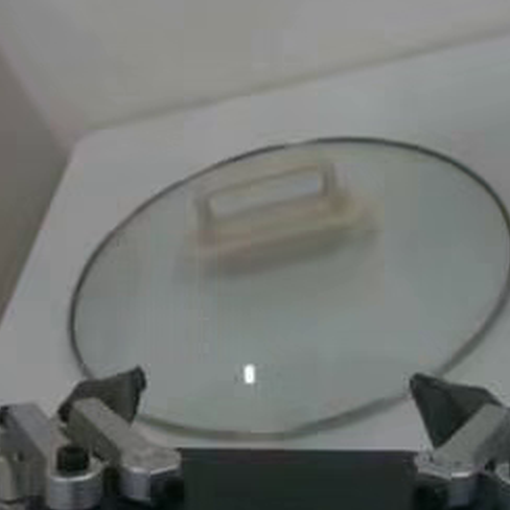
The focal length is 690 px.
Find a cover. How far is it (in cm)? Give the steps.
Pixel: (293, 281)
Edge pixels: (75, 358), (505, 215)
Apparent span = sqrt((505 - 75)**2 + (358 - 215)**2) = 453 px
Actual span ~ 27.9 cm
Distance = focal length * actual span / apparent span = 690 * 27.9 / 453 = 42.5 cm
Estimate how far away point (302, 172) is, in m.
0.411
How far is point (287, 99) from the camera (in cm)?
63.0
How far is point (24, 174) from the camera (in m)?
0.715
